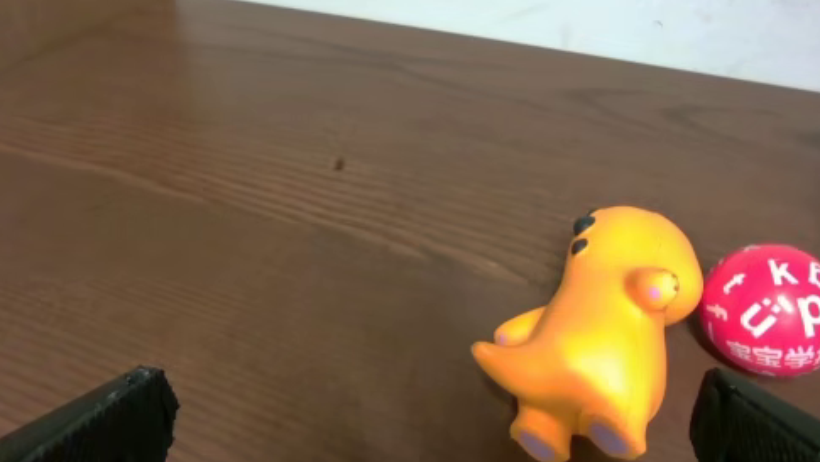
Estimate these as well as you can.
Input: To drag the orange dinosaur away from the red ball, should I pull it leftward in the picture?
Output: yes
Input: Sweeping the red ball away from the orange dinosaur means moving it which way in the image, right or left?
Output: right
